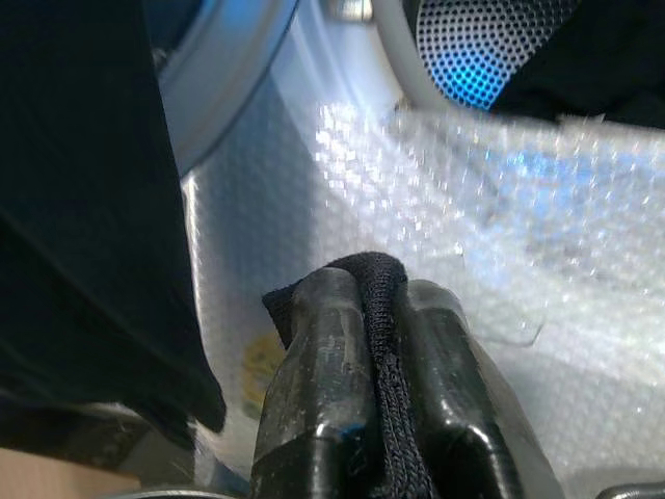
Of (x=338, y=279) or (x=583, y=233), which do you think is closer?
(x=338, y=279)

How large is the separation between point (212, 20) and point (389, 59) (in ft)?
0.32

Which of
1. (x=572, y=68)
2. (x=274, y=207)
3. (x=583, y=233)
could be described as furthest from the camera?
(x=572, y=68)

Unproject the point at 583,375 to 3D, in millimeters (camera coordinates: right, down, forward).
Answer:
(132, 67, 223)

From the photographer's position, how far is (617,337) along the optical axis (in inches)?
8.50

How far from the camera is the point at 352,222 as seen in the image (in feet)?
0.76

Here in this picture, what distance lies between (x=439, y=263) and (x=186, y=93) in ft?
0.49

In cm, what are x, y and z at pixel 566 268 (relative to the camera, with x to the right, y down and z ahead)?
(11.7, 0.9, 21.2)

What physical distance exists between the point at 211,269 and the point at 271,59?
0.421ft

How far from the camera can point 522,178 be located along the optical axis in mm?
209

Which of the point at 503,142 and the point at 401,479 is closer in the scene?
the point at 401,479

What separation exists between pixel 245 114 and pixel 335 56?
2.33 inches

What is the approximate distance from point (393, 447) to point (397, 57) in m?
0.22

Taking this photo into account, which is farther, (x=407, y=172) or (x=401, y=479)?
(x=407, y=172)

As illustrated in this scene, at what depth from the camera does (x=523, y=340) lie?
0.734 ft

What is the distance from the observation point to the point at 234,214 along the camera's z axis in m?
0.25

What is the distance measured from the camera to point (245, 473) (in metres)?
0.32

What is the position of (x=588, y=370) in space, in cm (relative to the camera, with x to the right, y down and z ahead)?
(13.5, 6.4, 22.2)

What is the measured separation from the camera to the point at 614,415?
228 millimetres

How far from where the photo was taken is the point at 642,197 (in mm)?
199

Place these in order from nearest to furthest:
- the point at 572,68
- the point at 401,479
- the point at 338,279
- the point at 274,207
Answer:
1. the point at 401,479
2. the point at 338,279
3. the point at 274,207
4. the point at 572,68

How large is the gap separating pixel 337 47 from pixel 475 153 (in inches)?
3.77

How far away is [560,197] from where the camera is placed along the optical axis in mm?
206
